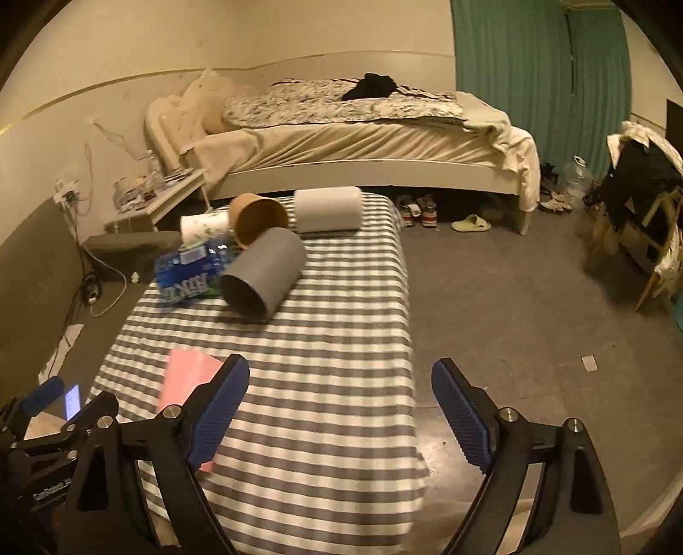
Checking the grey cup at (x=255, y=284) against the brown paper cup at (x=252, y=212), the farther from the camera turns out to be the brown paper cup.
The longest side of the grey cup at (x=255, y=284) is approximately 114 millimeters.
